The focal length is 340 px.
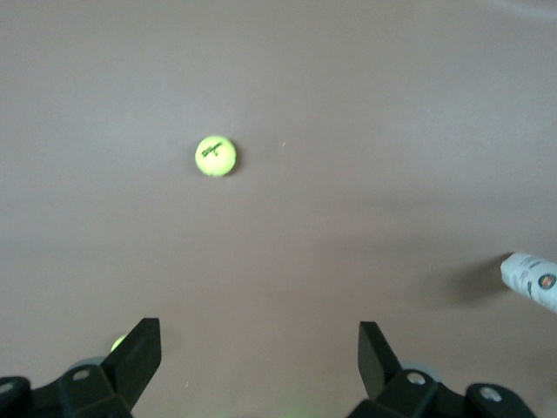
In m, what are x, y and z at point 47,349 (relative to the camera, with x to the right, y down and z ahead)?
(-0.479, 0.280, 0.685)

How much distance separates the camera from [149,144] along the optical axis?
623mm

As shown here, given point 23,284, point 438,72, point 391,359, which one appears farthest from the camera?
point 23,284

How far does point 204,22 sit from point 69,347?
0.686 meters

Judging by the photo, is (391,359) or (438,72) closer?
(391,359)

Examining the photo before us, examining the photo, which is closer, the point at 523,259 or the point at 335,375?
the point at 523,259

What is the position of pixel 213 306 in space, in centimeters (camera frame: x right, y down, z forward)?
(-13.4, 18.5, 67.0)

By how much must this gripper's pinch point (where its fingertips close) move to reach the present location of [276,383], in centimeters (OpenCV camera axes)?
(0.0, 29.1, 53.0)

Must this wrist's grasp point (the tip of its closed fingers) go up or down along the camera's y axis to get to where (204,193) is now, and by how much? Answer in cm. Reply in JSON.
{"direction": "up", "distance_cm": 9.8}

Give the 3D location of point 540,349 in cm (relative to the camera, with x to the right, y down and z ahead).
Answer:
(52.8, 27.9, 68.3)

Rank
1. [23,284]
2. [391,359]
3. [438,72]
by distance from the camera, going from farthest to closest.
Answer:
[23,284]
[438,72]
[391,359]

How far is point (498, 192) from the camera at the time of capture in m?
0.635

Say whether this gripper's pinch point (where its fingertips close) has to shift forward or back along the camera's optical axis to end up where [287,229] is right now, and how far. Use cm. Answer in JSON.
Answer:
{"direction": "forward", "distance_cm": 48.2}

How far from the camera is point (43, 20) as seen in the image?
0.591 metres

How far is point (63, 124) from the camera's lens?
61.8 centimetres

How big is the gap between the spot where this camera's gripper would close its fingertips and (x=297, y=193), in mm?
483

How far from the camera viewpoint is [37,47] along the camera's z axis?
598 millimetres

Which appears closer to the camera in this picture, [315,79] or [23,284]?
[315,79]

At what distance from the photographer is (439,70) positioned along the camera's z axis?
1.972 feet

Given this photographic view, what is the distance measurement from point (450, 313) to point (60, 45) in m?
0.891

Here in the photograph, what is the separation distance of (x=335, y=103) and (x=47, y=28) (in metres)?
0.528

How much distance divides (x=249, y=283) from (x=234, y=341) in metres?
0.128

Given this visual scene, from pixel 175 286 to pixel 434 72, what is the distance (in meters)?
0.629

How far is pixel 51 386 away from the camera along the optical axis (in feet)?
0.362

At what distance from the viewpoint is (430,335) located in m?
0.678

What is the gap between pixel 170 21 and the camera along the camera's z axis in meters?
0.590

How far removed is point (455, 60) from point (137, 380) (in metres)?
0.685
